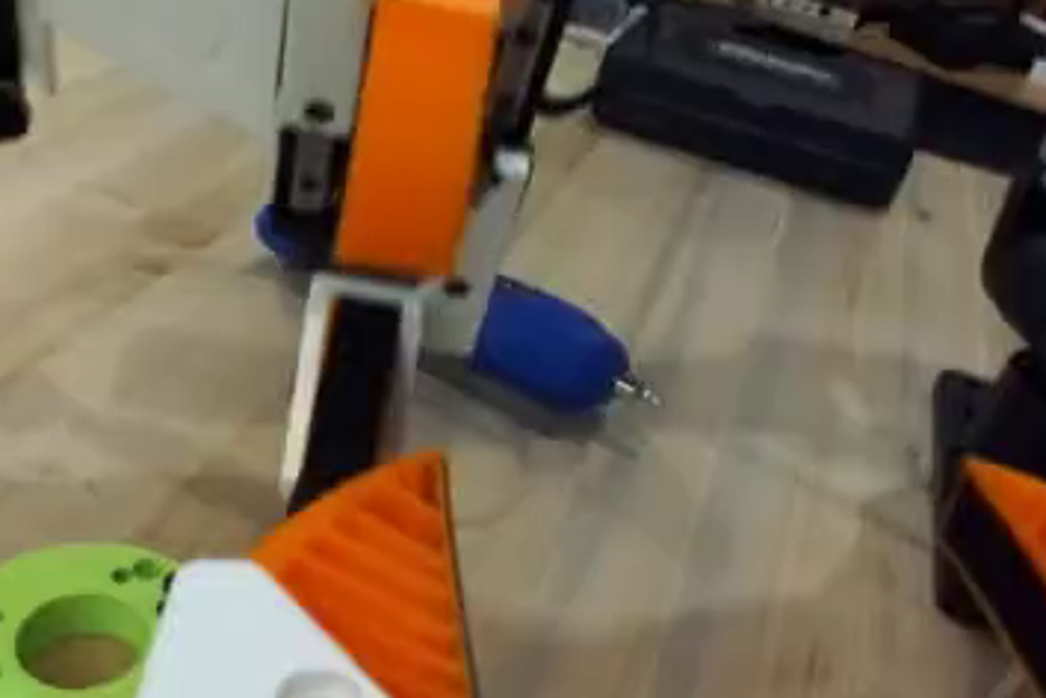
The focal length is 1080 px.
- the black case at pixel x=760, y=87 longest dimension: 20.9 cm
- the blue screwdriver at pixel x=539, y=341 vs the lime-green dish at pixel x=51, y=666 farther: the blue screwdriver
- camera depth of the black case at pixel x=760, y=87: 71.2 cm
